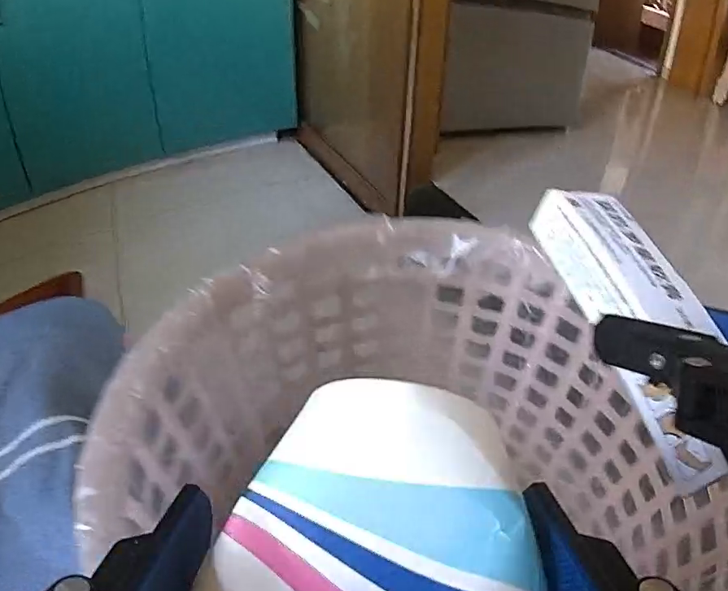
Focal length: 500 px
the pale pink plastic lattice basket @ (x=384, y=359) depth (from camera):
0.284 metres
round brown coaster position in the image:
Not in this picture
